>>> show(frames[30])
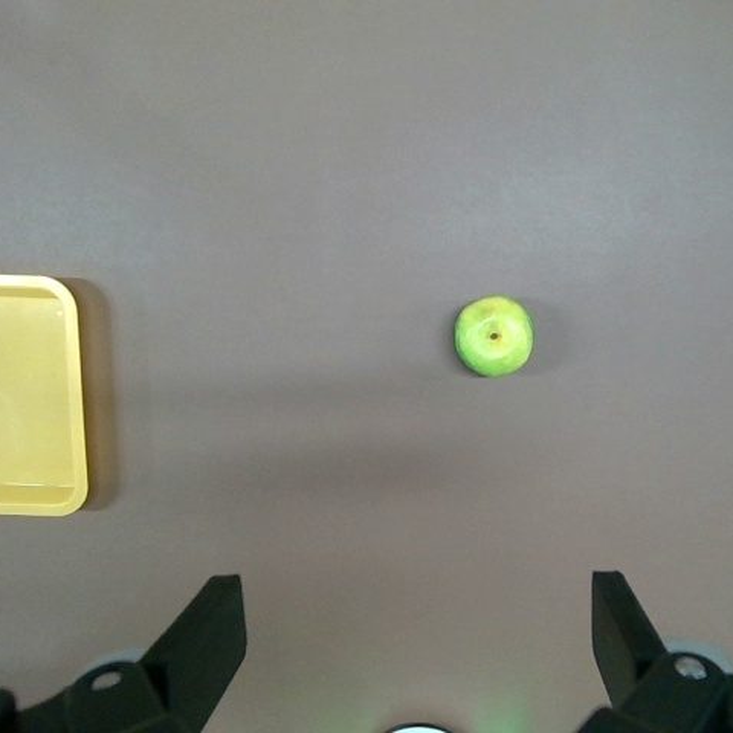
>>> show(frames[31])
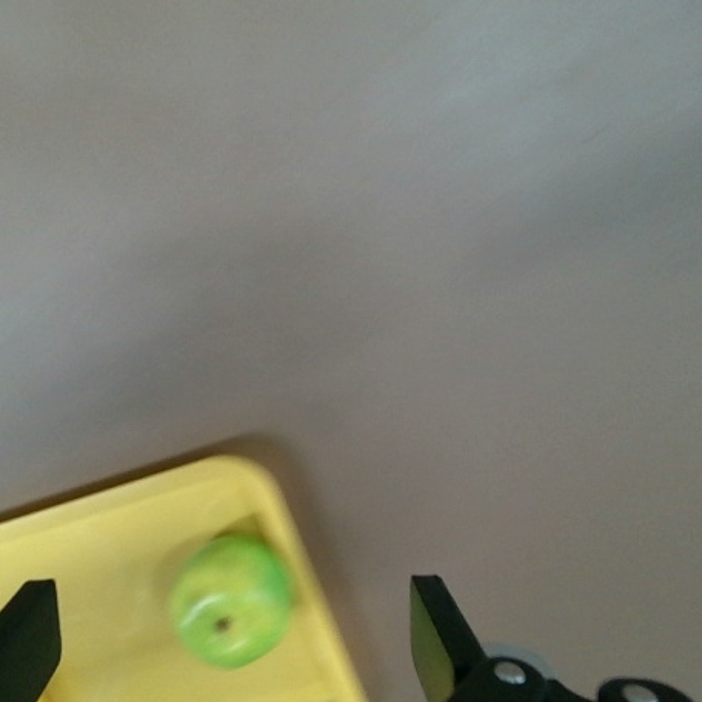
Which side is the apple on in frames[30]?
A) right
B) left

A

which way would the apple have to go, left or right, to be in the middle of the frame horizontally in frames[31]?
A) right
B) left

A

